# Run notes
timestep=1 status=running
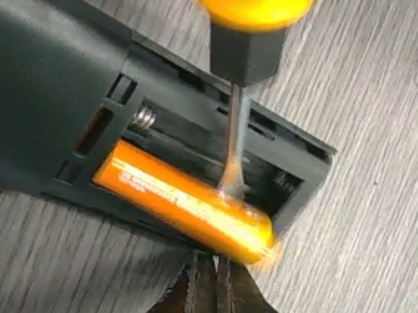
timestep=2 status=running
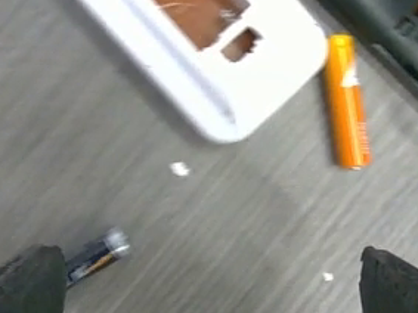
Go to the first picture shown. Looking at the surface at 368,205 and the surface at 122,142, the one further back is the surface at 368,205.
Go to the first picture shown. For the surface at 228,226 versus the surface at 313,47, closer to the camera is the surface at 228,226.
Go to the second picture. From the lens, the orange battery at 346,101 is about 19 cm away.
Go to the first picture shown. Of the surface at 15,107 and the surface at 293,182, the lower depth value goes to the surface at 15,107.
